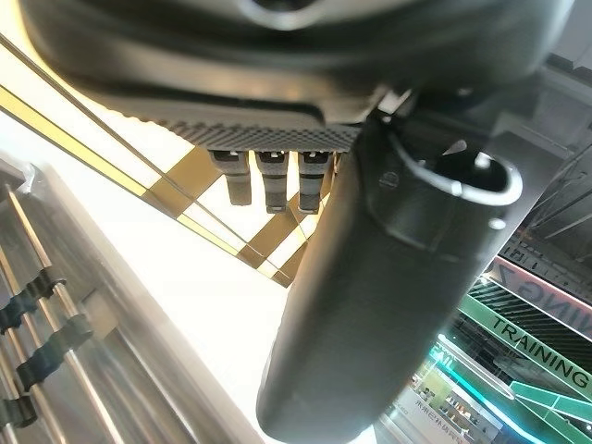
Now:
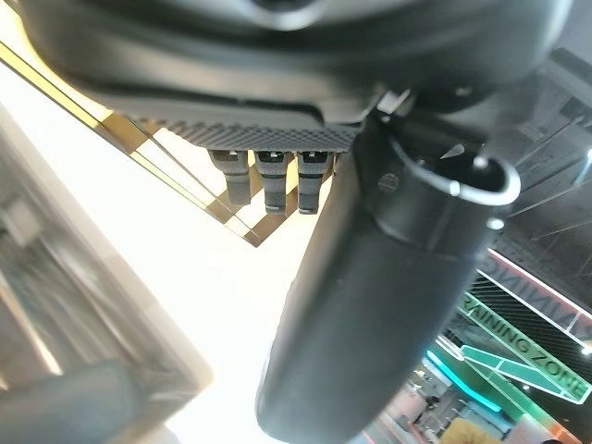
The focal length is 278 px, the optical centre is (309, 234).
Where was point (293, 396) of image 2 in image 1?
moved
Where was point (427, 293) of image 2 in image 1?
on the gripper
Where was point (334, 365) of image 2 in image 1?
moved
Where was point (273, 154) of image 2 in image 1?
on the gripper
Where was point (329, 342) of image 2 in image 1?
moved
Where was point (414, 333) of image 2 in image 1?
on the gripper
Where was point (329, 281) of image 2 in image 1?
on the gripper
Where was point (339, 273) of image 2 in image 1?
on the gripper
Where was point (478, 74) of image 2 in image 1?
on the gripper
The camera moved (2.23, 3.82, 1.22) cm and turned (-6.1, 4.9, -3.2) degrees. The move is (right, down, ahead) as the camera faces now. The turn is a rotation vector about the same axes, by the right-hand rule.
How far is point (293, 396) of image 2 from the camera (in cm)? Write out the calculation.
Same point in image 1: it moved, so can't triangulate
Estimated depth: about 8.6 cm
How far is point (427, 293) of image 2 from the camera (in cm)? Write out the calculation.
Same point in image 1: it moves with the camera, so can't triangulate
Estimated depth: about 6.2 cm
